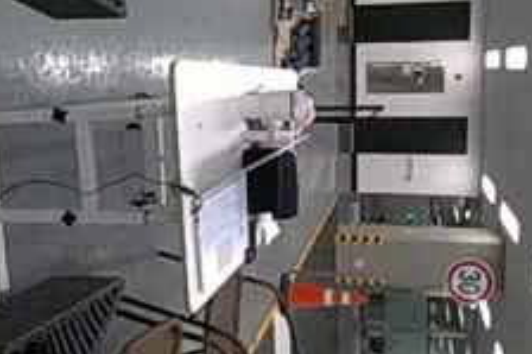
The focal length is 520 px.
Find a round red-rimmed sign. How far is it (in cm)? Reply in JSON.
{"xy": [471, 281], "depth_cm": 506.8}
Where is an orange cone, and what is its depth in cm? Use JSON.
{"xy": [312, 298], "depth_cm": 488.4}
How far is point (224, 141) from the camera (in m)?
1.45
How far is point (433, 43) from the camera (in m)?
9.27
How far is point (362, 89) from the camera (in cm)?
958.0
